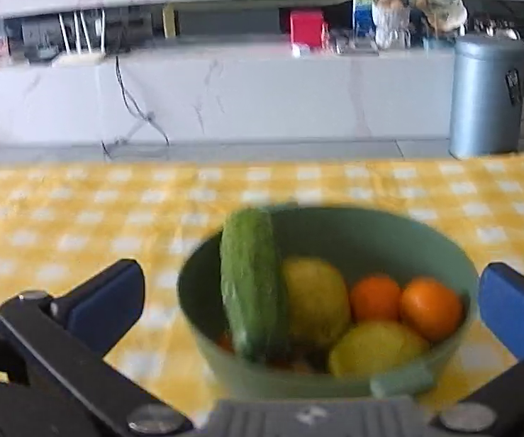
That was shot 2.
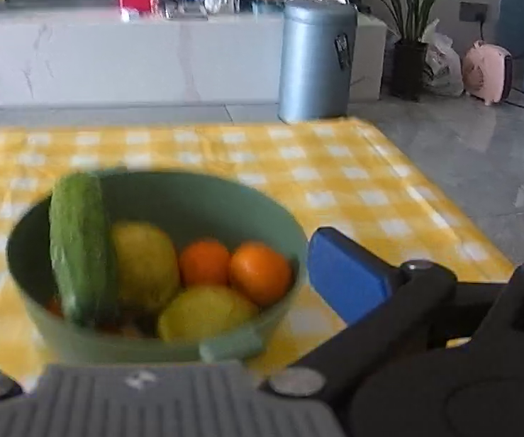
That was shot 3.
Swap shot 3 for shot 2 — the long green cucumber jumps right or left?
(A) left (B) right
B
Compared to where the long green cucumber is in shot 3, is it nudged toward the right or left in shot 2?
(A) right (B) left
A
